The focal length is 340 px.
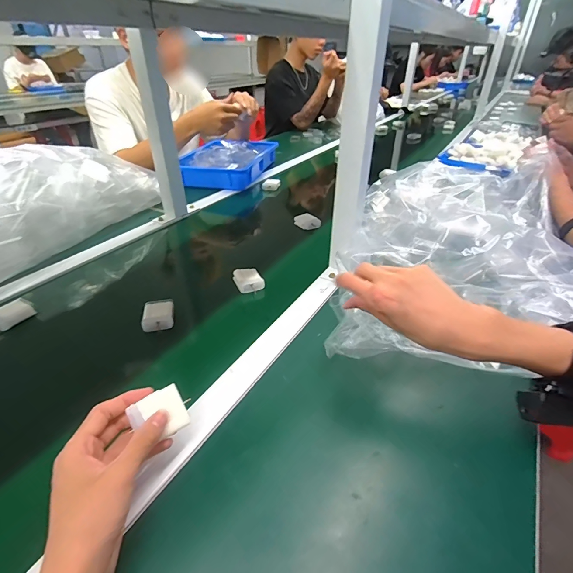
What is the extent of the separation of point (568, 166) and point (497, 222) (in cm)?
65.9

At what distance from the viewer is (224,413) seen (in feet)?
1.26

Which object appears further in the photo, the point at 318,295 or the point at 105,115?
the point at 105,115

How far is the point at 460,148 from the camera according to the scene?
119.6 centimetres

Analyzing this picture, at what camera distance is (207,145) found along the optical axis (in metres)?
1.14

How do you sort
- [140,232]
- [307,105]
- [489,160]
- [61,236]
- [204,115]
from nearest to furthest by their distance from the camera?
[61,236] → [140,232] → [204,115] → [489,160] → [307,105]

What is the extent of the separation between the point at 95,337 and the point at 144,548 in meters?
0.91

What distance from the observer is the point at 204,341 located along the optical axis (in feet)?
3.93

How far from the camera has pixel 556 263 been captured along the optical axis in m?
0.47

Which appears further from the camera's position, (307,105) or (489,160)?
(307,105)

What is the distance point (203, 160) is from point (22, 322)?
0.72m

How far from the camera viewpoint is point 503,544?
0.29m

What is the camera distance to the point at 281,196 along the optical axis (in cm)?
201.1

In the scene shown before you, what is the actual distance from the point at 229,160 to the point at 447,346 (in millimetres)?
1000

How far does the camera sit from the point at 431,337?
1.141 feet

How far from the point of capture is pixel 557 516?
92.5 cm

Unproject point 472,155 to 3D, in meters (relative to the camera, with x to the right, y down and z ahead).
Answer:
(0.634, -0.447, 1.171)

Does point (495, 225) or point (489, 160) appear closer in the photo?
point (495, 225)

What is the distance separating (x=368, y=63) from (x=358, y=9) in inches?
2.30

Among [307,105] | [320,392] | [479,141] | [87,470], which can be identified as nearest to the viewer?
[87,470]

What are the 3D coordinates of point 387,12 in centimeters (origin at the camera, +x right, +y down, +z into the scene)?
(12.4, -33.7, 42.2)

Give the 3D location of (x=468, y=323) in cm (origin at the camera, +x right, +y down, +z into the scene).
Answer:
(17.9, 3.6, 33.9)

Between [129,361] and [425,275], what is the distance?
98.8 cm
